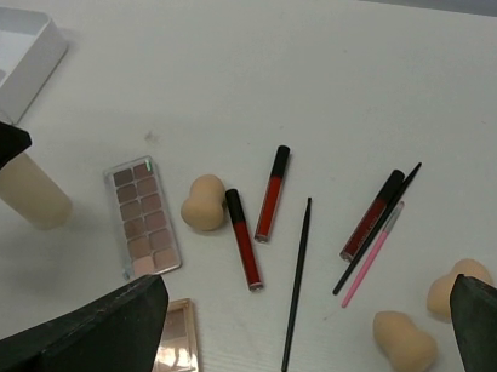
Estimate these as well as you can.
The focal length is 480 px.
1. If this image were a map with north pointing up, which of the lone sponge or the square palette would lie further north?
The lone sponge
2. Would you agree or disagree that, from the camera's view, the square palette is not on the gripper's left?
Disagree
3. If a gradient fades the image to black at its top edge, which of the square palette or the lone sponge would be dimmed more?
The lone sponge
